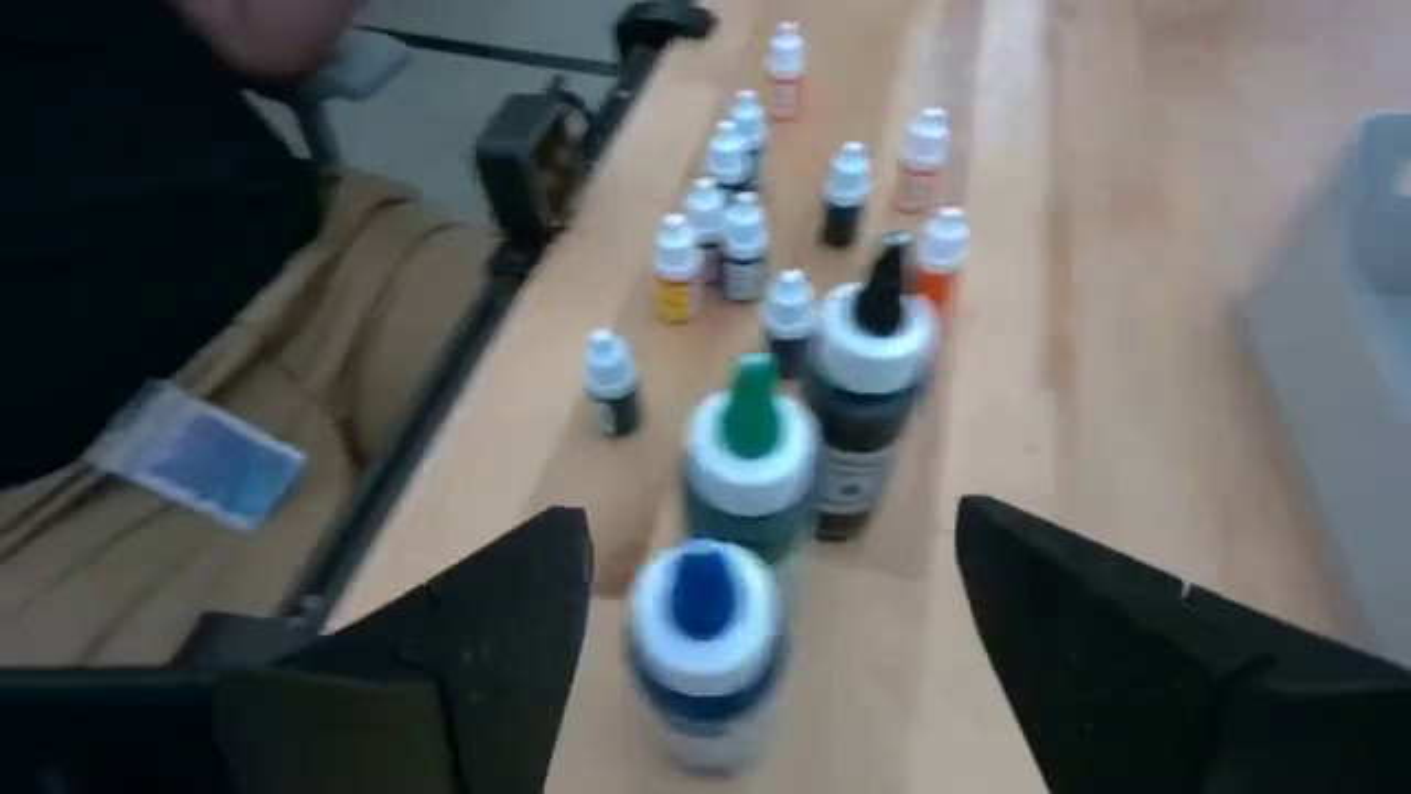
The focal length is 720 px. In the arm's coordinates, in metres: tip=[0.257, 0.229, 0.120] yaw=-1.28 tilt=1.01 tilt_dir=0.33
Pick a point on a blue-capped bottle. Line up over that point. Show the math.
Blue-capped bottle: pixel (708, 647)
Spot straight below the gripper: (776, 618)
Error right in the image ~ -0.013 m
Error up in the image ~ -0.005 m
Image right, in the arm's axes = (cos(yaw), sin(yaw)) = (cos(-1.28), sin(-1.28)) = (0.287, -0.958)
Image up, in the arm's axes = (-sin(yaw), cos(yaw)) = (0.958, 0.287)
Move = error right * image right + error up * image up = -0.013 * (0.287, -0.958) + (-0.005) * (0.958, 0.287) = (-0.009, 0.011) m
Target = tip + move = (0.257, 0.229) + (-0.009, 0.011) = (0.248, 0.240) m
Distance to move = sqrt((-0.009)**2 + 0.011**2) = 0.014 m
Lined up before moving (within 0.02 m)? 0.014 < 0.02, so yes
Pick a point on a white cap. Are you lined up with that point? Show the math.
White cap: pixel (849, 175)
Spot straight below the gripper: (776, 618)
Error right in the image ~ 0.043 m
Error up in the image ~ 0.207 m
Image right, in the arm's axes = (cos(yaw), sin(yaw)) = (cos(-1.28), sin(-1.28)) = (0.287, -0.958)
Image up, in the arm's axes = (-sin(yaw), cos(yaw)) = (0.958, 0.287)
Move = error right * image right + error up * image up = 0.043 * (0.287, -0.958) + 0.207 * (0.958, 0.287) = (0.211, 0.018) m
Target = tip + move = (0.257, 0.229) + (0.211, 0.018) = (0.468, 0.247) m
Distance to move = sqrt(0.211**2 + 0.018**2) = 0.212 m
Lined up (within 0.02 m)? 0.212 >= 0.02, so no
